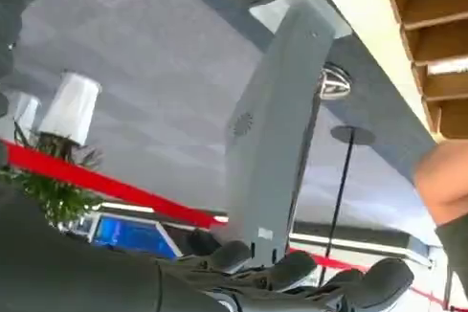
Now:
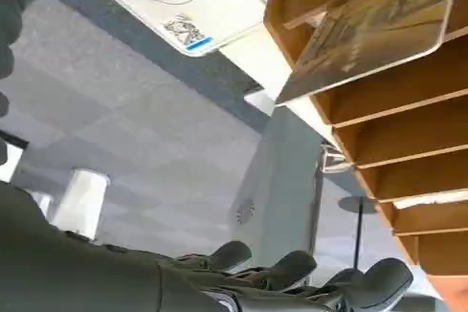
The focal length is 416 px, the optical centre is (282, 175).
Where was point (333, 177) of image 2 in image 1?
[329, 104]
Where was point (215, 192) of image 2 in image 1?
[209, 110]
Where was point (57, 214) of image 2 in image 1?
[45, 120]
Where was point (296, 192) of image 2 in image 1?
[294, 111]
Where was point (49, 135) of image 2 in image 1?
[40, 32]
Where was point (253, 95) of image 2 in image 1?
[259, 8]
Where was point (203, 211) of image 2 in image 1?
[194, 129]
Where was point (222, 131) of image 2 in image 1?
[222, 45]
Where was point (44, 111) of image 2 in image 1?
[36, 5]
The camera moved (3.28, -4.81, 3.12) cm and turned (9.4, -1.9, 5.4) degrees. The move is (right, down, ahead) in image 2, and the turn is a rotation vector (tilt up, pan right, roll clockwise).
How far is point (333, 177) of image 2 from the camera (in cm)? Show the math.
In image 1: (329, 104)
Lens distortion: small
Corrected for the turn = (329, 104) rotated by (-9.4, 1.9, -5.4) degrees = (339, 168)
Disparity in y = 168 − 177 = -9 px, too small to triangulate
Depth by eye ≈ 233.5 cm
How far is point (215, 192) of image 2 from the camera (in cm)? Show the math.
In image 1: (209, 110)
Lens distortion: small
Corrected for the turn = (209, 110) rotated by (-9.4, 1.9, -5.4) degrees = (221, 185)
Disparity in y = 185 − 192 = -7 px, too small to triangulate
Depth by eye ≈ 280.9 cm
